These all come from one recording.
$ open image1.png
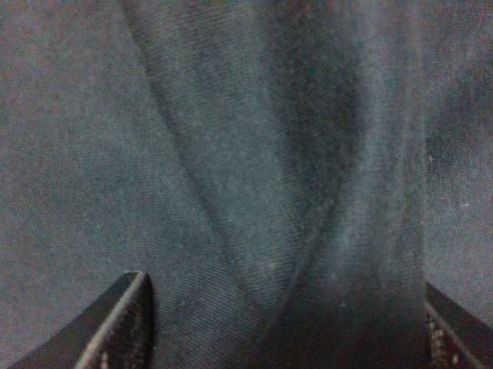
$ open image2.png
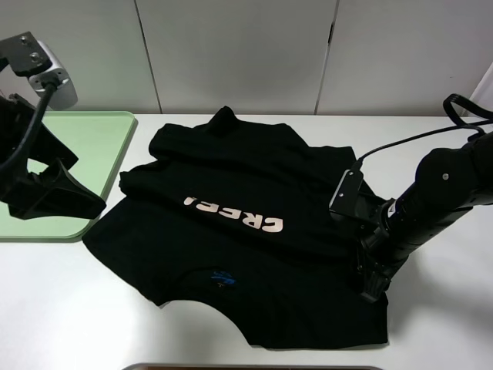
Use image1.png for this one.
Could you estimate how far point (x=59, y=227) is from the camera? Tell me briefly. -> Approximately 11.6 centimeters.
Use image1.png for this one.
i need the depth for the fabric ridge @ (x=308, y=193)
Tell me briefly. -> About 10.3 centimeters.
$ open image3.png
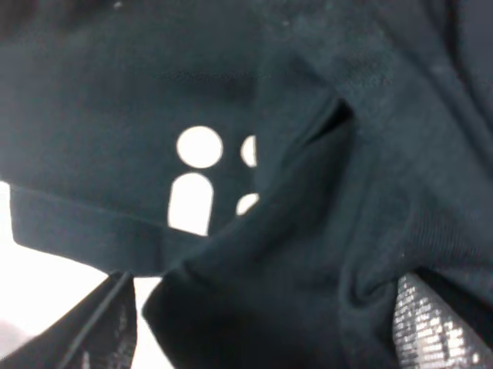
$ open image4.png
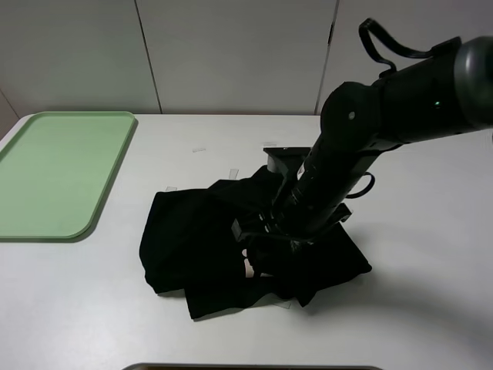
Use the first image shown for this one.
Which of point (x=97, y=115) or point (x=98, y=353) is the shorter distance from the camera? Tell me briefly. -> Looks like point (x=98, y=353).
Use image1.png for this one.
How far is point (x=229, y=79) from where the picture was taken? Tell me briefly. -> Looks like 10.1 centimeters.
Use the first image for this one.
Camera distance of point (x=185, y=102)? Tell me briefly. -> The camera is 10.3 centimeters from point (x=185, y=102).
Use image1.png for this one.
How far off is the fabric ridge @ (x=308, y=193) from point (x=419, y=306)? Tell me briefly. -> Close to 3.3 centimeters.
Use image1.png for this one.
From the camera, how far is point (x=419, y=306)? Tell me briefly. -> Roughly 9.9 centimeters.
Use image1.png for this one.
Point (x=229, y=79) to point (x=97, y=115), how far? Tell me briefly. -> Estimated: 3.4 centimeters.
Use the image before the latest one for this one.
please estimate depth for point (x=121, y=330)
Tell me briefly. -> It's 11.2 centimeters away.
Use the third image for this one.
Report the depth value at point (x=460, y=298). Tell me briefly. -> About 10.1 centimeters from the camera.
